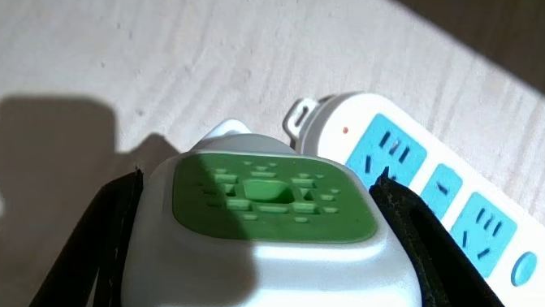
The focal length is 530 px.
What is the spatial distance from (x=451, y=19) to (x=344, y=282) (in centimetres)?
26.2

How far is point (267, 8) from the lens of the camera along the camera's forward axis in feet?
0.891

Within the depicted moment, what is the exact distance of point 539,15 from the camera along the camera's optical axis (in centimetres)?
33.0

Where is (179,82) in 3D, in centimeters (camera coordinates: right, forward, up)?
(-4.5, 25.5, 3.4)

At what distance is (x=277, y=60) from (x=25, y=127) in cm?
12.6

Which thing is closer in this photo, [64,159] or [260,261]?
[260,261]

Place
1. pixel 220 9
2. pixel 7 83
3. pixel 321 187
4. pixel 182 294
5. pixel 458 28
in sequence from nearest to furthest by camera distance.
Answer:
1. pixel 182 294
2. pixel 321 187
3. pixel 7 83
4. pixel 220 9
5. pixel 458 28

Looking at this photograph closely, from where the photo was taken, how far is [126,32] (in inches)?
9.64

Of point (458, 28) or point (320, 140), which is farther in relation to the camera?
point (458, 28)

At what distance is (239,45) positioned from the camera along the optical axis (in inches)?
10.48

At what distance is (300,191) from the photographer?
0.310ft

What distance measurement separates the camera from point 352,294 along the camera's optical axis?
0.078m

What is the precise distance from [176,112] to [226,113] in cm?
2.5

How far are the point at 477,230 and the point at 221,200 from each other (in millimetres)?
224

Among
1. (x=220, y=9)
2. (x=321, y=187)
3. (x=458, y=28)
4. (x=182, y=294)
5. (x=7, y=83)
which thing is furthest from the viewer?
(x=458, y=28)

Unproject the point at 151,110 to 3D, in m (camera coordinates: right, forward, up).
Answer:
(-0.058, 0.250, 0.020)

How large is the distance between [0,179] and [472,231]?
23.2cm

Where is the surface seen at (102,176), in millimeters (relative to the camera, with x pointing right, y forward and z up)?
(-81, 242, -11)

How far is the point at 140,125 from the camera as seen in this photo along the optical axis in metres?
0.248

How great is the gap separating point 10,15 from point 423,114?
21.4cm

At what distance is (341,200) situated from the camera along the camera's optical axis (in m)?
0.094

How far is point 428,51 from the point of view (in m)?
0.303
